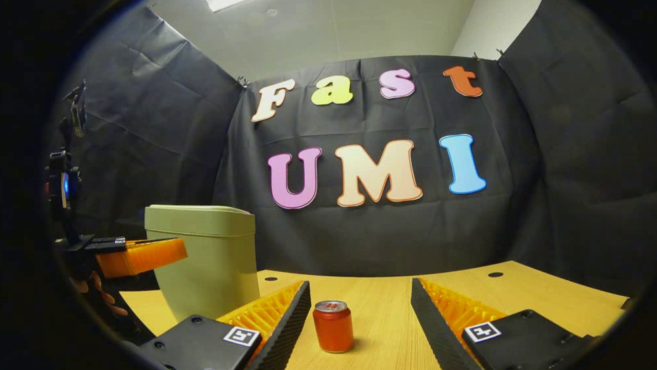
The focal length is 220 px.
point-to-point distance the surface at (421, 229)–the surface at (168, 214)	825mm
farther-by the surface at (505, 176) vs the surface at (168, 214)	437mm
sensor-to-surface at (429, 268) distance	733mm
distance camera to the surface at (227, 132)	1221mm
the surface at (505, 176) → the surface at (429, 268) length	564mm
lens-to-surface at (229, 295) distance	279mm
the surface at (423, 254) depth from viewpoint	755mm
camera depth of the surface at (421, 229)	783mm
